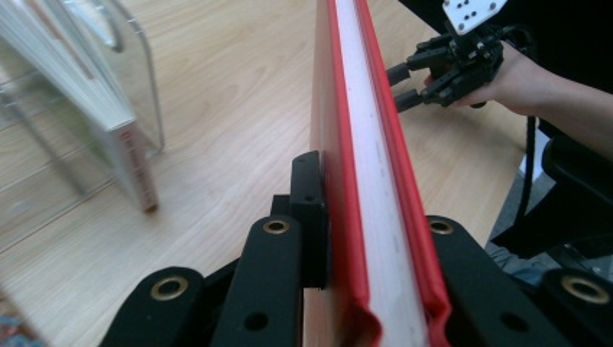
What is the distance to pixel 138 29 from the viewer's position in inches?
7.80

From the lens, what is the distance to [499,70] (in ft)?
1.189

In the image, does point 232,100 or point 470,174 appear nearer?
point 232,100

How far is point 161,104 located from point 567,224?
1.779 ft

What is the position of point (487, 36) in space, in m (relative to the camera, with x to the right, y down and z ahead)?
(0.194, -0.146, 0.333)

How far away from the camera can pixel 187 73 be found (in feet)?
1.195

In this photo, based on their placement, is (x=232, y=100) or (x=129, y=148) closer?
(x=129, y=148)

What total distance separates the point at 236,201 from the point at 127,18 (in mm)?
176

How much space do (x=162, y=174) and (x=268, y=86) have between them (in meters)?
0.168

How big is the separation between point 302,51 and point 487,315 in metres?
0.435

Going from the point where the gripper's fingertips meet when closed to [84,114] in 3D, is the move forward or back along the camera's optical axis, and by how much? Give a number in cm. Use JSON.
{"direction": "forward", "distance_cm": 6.7}

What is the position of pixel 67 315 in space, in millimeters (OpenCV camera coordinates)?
(-180, 107, 234)

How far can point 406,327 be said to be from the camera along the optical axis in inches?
2.07

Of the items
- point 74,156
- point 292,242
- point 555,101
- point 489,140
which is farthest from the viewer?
point 489,140

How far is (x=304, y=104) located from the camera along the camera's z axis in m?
0.395

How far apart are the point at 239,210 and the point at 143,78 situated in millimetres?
143

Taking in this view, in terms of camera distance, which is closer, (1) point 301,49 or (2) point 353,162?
(2) point 353,162

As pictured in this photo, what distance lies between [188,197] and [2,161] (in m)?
0.155

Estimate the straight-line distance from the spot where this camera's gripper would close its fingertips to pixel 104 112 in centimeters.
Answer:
14.0

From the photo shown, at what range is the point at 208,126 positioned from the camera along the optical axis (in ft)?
1.118

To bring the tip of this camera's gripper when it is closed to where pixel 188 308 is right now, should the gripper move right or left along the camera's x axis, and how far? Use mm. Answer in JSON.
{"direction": "left", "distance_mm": 31}

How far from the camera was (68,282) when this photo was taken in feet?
0.796

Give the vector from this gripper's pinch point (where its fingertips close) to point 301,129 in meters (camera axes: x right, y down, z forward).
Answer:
(-0.016, -0.055, 0.265)

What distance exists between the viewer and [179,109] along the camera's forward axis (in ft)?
1.115

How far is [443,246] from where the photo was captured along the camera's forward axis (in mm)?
69

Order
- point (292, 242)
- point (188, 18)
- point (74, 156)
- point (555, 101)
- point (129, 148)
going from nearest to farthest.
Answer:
point (292, 242), point (129, 148), point (74, 156), point (555, 101), point (188, 18)

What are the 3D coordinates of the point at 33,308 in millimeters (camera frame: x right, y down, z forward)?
(-201, 100, 230)
